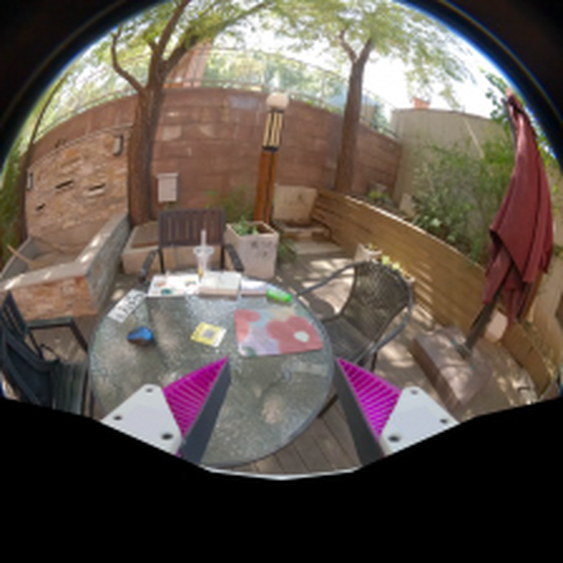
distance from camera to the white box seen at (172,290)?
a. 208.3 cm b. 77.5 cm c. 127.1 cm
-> b
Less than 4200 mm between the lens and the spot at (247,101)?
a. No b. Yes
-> b
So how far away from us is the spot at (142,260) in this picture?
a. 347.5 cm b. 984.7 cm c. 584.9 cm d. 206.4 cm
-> d
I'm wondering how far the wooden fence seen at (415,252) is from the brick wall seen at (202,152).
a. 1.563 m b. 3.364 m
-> b
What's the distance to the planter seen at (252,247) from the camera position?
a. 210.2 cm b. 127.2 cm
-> a
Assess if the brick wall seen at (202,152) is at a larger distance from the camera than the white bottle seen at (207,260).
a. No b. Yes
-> b
